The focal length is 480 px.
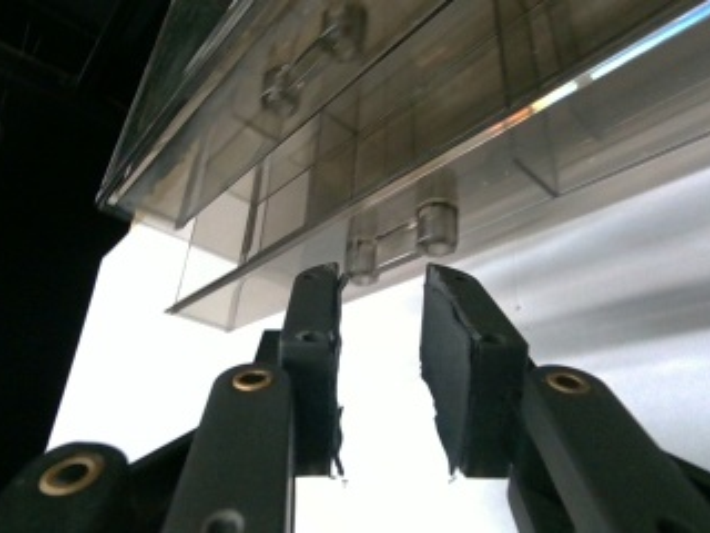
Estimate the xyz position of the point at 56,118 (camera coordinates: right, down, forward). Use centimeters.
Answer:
(-77.4, -38.3, 120.7)

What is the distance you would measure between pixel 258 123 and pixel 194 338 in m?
0.227

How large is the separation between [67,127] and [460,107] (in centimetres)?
139.9

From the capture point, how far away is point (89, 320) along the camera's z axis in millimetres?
627

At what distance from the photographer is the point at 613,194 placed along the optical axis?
5.55 inches

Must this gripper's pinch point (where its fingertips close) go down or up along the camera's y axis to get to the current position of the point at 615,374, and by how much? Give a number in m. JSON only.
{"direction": "down", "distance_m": 0.021}

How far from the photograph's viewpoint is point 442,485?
5.97 inches

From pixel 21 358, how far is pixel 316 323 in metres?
1.227

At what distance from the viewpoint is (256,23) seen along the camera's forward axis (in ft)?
0.385

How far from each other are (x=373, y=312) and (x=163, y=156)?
0.332 feet

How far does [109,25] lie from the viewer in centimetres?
107.5

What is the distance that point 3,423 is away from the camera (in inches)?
38.48

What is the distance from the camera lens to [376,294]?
0.206 meters

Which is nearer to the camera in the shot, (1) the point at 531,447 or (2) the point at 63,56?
(1) the point at 531,447

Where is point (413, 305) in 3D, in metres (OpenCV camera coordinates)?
(0.022, 0.015, 0.186)

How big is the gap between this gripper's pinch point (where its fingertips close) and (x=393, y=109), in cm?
5.9

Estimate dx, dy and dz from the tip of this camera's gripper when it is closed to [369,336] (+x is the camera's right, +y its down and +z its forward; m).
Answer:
(0.002, 0.022, 0.087)

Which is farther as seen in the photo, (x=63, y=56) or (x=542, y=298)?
(x=63, y=56)

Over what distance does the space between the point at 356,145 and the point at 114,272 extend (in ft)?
1.798

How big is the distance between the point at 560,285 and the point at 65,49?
4.466 feet

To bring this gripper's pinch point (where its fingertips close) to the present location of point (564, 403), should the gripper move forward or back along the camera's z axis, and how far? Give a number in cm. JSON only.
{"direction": "back", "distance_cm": 4.9}

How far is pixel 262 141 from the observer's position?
155 mm

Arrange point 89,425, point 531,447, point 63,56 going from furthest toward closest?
point 63,56, point 89,425, point 531,447

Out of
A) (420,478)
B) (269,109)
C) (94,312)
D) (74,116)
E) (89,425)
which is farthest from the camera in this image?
(74,116)

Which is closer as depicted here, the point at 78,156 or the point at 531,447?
the point at 531,447

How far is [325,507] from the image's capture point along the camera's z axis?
187 mm

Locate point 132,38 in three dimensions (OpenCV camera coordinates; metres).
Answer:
(-0.525, -0.536, 1.106)
